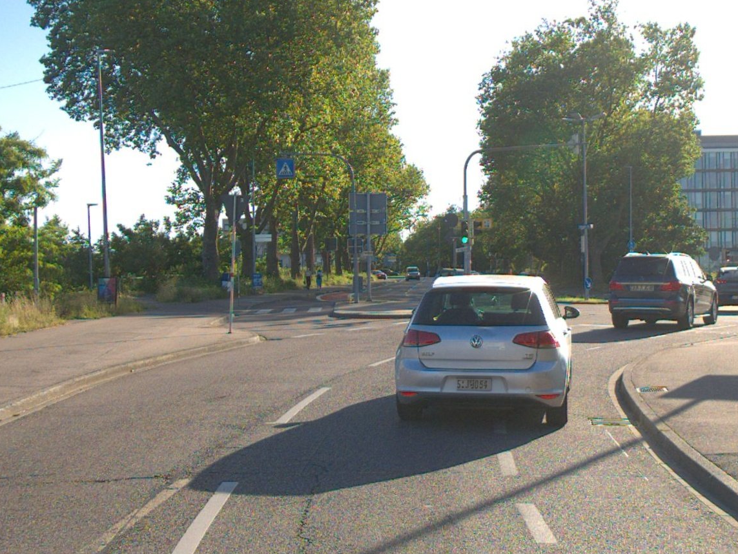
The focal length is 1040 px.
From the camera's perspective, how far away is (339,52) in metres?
52.6

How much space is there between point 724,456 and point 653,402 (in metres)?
3.21

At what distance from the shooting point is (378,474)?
7786 millimetres

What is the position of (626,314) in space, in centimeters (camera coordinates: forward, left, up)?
(2558, -636, -88)

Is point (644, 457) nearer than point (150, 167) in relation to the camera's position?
Yes

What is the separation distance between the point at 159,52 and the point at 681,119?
4140cm

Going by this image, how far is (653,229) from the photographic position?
78.7m

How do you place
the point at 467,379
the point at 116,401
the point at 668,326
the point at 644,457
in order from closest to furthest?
the point at 644,457 < the point at 467,379 < the point at 116,401 < the point at 668,326

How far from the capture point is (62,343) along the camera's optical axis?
21.7 meters

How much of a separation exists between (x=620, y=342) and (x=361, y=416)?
1198 centimetres

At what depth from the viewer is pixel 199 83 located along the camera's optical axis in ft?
168

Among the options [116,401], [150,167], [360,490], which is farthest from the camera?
[150,167]

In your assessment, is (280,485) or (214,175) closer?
(280,485)

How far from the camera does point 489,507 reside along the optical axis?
679cm

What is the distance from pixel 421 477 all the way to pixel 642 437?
2919mm

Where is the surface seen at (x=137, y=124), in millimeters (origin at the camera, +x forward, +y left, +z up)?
(61486, 13612, 8549)

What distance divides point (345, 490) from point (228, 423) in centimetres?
364

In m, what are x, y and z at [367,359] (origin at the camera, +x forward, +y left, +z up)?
(17.84, 0.02, -1.34)

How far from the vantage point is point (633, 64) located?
255 feet

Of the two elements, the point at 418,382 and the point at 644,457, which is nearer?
the point at 644,457

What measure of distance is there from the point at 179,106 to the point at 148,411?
41266 millimetres

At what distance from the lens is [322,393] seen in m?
12.9

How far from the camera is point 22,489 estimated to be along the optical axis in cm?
755
